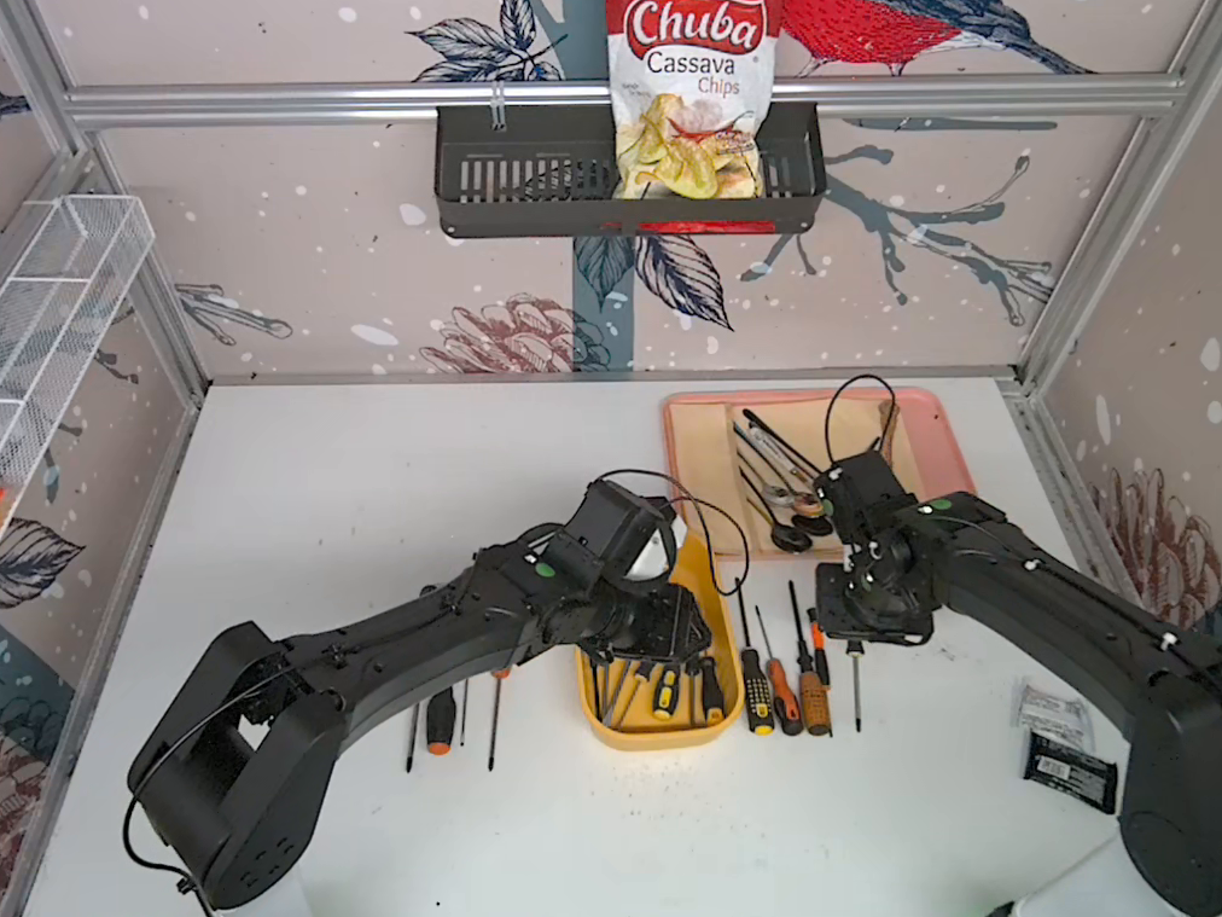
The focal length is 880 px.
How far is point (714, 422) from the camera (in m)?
1.172
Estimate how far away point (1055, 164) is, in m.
1.056
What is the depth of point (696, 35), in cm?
83.0
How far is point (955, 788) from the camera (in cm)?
85.3
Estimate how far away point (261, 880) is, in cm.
47.3
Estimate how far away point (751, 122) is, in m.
0.871
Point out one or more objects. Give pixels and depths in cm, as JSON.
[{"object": "slim orange black screwdriver", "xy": [783, 698], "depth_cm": 91.2}, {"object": "black orange-tipped screwdriver", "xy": [442, 714], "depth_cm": 89.5}, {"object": "Chuba cassava chips bag", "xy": [693, 40], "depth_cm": 83.0}]
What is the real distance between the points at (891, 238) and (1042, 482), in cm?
36.8
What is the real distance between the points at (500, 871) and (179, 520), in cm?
58.5
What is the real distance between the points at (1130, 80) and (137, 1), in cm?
104.2
